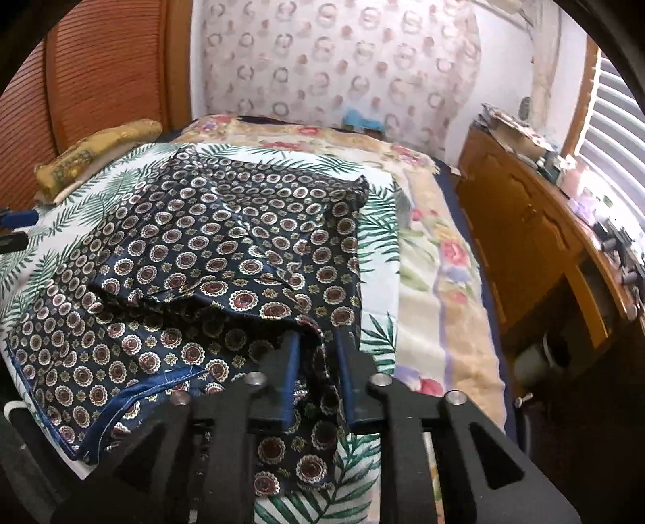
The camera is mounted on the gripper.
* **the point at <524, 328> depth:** 85.9 cm.
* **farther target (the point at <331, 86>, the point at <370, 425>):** The point at <331, 86>.
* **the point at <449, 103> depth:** 142.2 cm.
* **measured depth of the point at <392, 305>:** 19.3 cm.
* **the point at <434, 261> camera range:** 62.9 cm.
